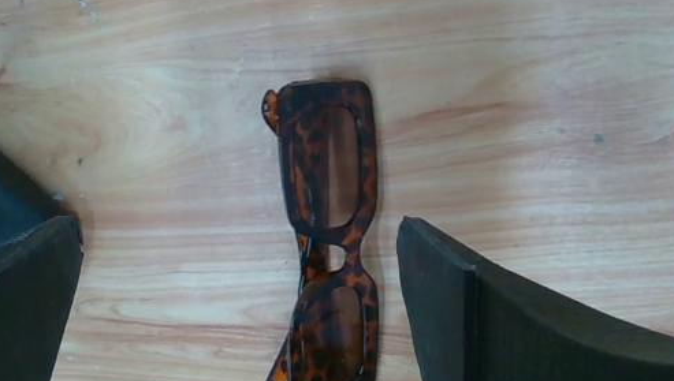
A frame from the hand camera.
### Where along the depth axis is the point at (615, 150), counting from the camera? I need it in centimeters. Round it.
approx. 23 centimeters

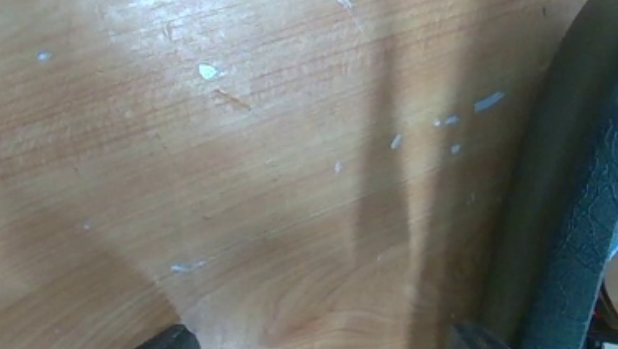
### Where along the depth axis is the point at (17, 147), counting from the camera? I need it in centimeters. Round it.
approx. 12 centimeters

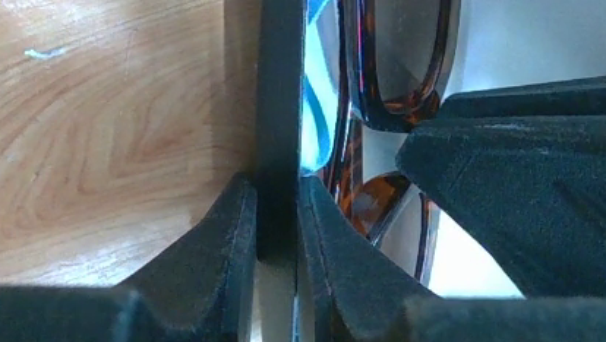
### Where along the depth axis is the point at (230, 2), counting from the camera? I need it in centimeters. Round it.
approx. 13 centimeters

